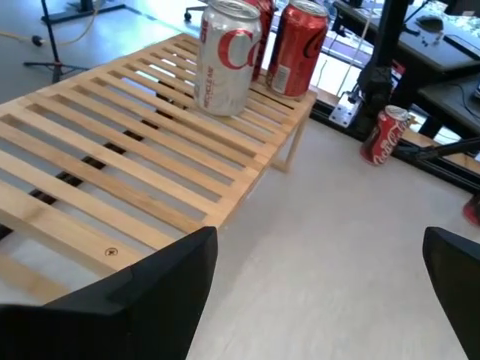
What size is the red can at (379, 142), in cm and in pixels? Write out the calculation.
Actual size ≈ 13.0 cm
Edges: (368, 161), (400, 108)
Apparent size = √((400 - 368)² + (161 - 108)²) = 62 px
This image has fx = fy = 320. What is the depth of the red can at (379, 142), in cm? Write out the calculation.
Distance = focal length × actual size / apparent size = 320 × 13.0 / 62 = 67.1 cm
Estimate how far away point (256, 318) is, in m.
0.413
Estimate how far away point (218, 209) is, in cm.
30.1
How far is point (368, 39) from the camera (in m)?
1.089
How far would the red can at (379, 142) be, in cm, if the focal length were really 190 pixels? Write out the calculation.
Distance = focal length × actual size / apparent size = 190 × 13.0 / 62 = 39.8 cm
